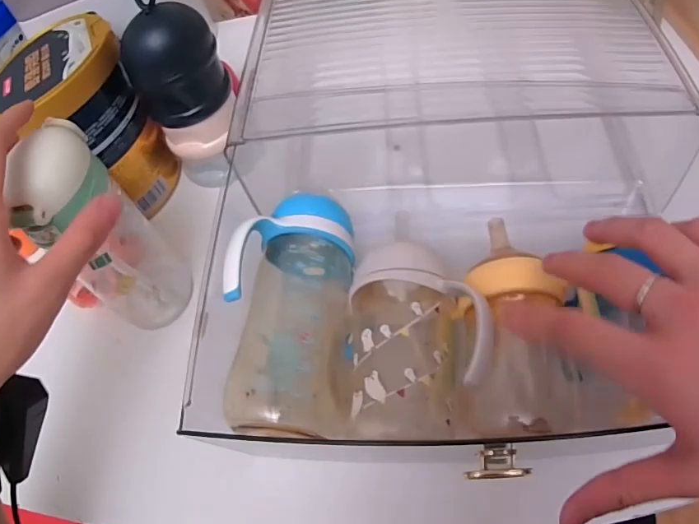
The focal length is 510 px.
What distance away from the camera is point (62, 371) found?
0.38 m

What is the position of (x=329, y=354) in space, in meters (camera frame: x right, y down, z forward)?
(-0.013, 0.060, 0.322)

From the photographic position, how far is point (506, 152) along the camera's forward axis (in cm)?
42.0

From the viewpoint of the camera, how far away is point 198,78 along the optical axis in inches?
14.42

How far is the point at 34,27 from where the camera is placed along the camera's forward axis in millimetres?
417

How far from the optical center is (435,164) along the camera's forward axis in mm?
426

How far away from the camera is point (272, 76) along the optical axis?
0.50 metres

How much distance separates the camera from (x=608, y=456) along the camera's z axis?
0.31 m

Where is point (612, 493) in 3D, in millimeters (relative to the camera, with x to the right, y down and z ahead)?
(108, 98, 174)

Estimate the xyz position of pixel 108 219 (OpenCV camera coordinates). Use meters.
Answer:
(-0.126, -0.021, 0.243)

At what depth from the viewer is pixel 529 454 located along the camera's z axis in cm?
30.8

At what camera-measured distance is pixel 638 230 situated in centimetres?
20.5
